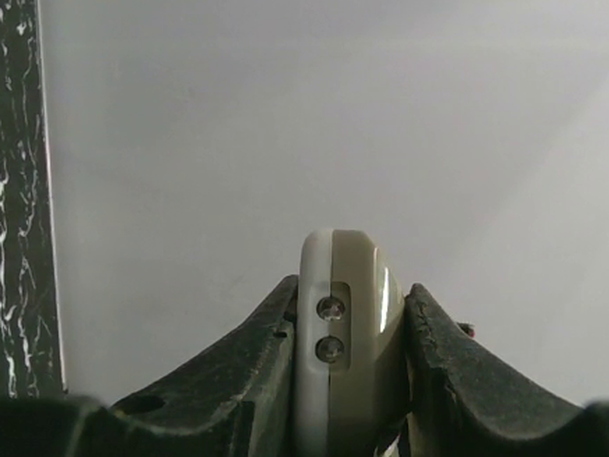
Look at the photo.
| the spot at pixel x=2, y=166 depth estimate | 23.7 in |
| shallower of the spot at pixel x=357, y=173 and the remote located at x=342, y=340 | the remote located at x=342, y=340 |
| the spot at pixel x=364, y=397 camera distance | 4.2 in |
| the spot at pixel x=452, y=158 depth from viewpoint | 29.7 in |
| dist the remote located at x=342, y=340 to the spot at pixel x=581, y=311 | 29.8 in |
| farther of the spot at pixel x=581, y=311 and the spot at pixel x=409, y=311 | the spot at pixel x=581, y=311 |
| the spot at pixel x=131, y=344 distance from viewpoint | 31.3 in |
